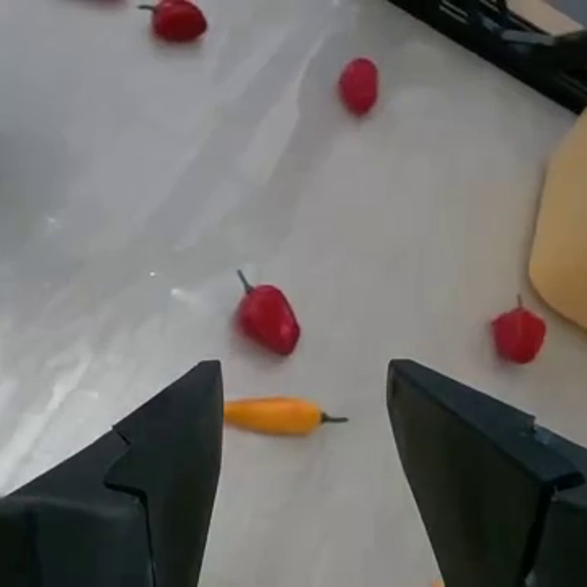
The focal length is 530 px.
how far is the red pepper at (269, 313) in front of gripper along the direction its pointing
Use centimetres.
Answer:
15.8 centimetres forward.
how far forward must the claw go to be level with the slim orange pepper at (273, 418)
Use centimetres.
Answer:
It's 12.8 centimetres.
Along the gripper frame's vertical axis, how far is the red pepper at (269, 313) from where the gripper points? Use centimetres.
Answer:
It's 4.5 centimetres down.
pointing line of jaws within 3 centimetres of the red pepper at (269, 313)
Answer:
no
